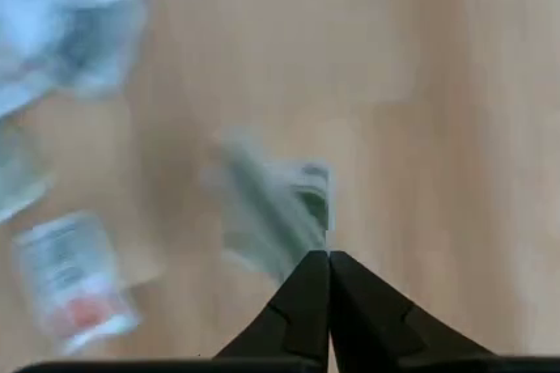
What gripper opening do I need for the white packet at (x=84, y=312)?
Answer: Best guess: 40 mm.
